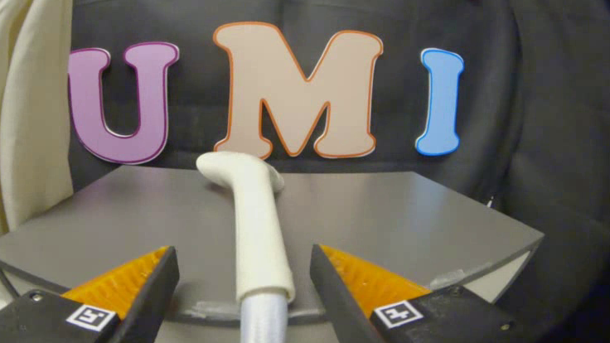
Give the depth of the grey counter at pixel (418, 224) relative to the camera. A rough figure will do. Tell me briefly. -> It's about 28 centimeters away.
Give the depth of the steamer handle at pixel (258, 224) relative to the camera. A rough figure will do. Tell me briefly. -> It's about 19 centimeters away.
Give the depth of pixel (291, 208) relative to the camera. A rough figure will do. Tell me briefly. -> It's about 31 centimeters away.
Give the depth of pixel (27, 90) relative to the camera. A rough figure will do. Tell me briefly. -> It's about 14 centimeters away.
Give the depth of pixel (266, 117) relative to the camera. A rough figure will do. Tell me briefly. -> It's about 55 centimeters away.
